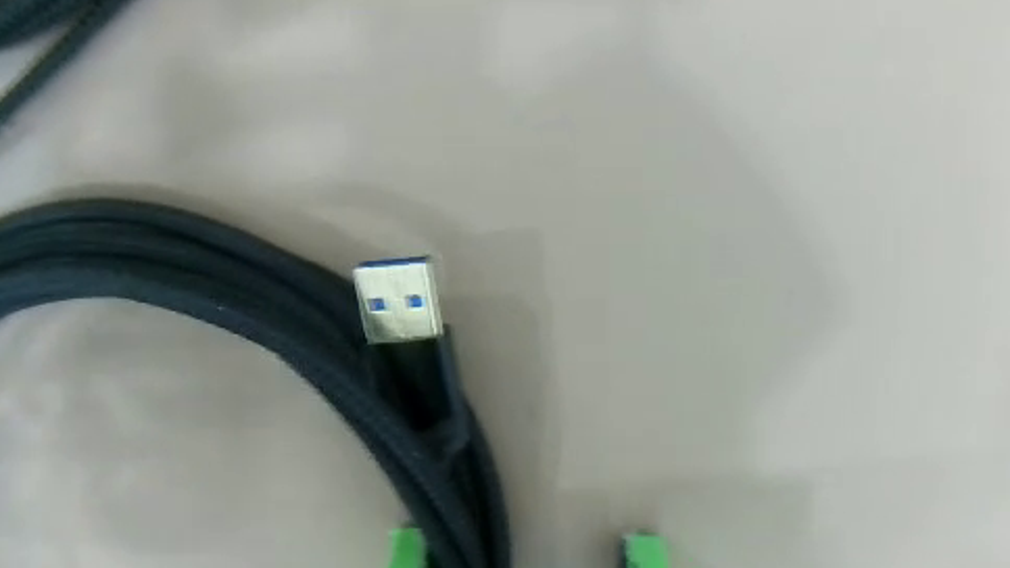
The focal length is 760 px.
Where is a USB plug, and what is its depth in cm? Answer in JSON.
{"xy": [397, 289], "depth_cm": 12.0}
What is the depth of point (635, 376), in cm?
14.1
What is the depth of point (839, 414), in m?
0.149
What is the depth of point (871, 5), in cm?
11.8
